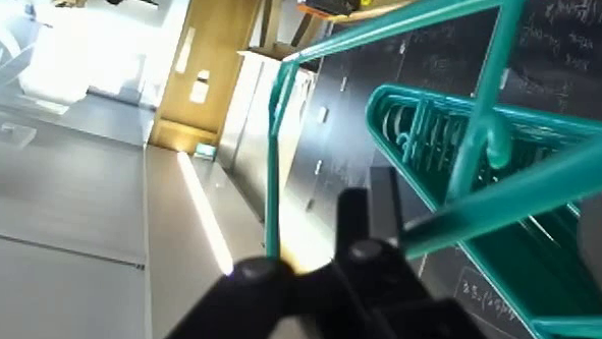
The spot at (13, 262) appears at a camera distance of 418 cm.
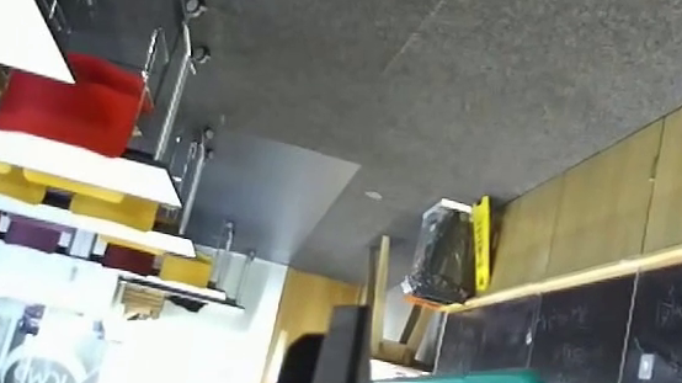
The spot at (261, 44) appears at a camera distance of 373 cm.
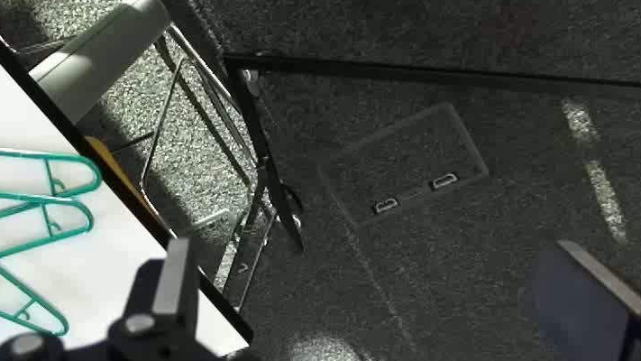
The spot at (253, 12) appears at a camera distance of 132 cm.
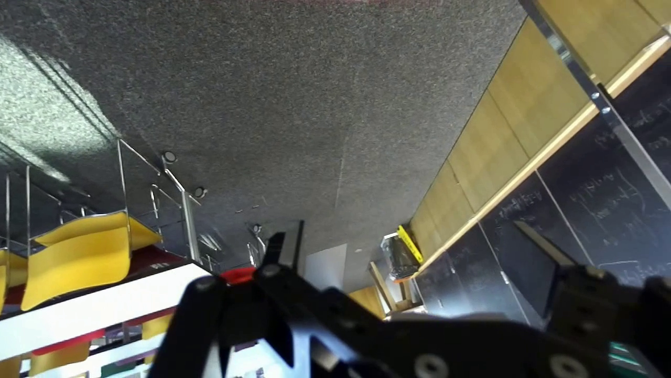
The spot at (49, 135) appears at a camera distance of 174 cm.
